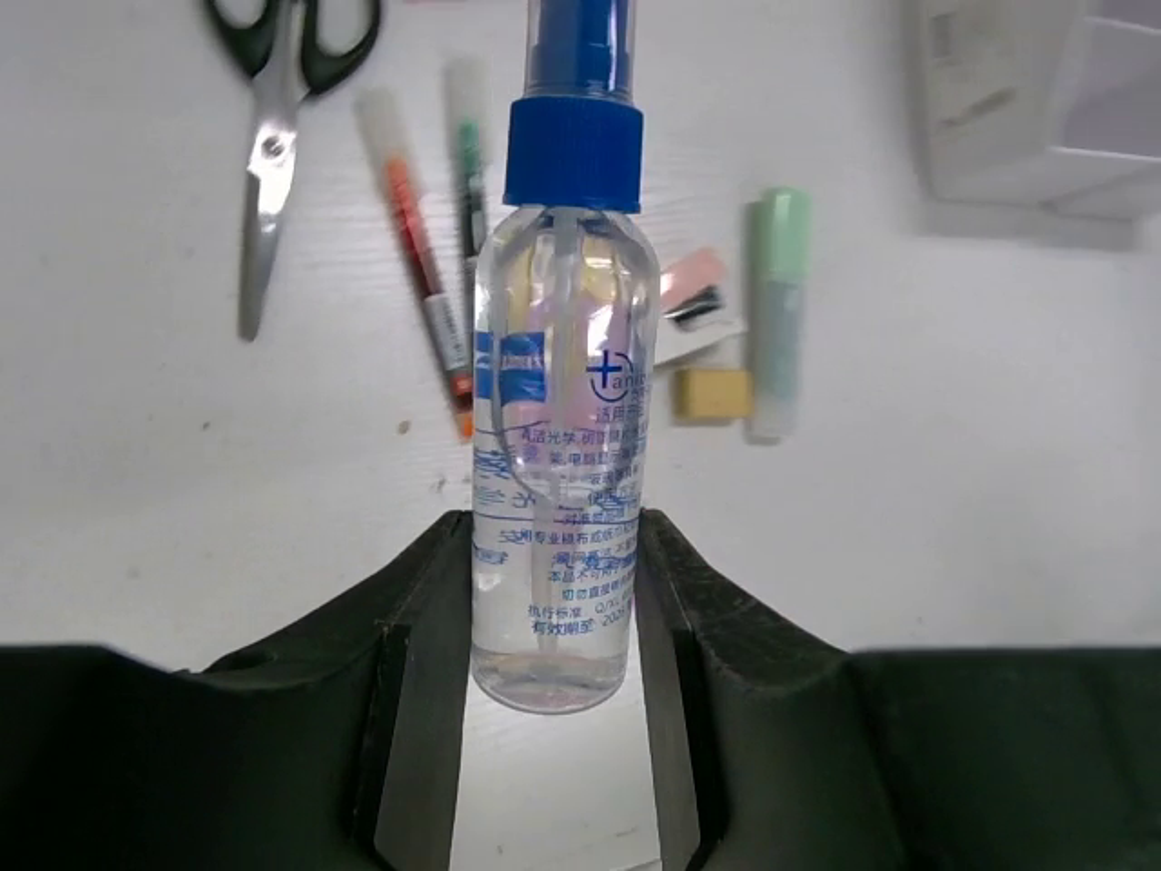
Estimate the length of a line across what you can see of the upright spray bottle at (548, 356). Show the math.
True size ≈ 2.8 cm
Edges: (473, 356), (651, 357)
Apparent size = √((651 - 473)² + (357 - 356)²) = 178 px
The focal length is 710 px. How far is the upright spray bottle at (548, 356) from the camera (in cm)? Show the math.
Distance from the camera = focal length · true size / apparent size = 710 · 2.8 / 178 = 11.2 cm
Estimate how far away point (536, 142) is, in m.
0.103
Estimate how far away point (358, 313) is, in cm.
27.4
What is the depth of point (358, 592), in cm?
9.7
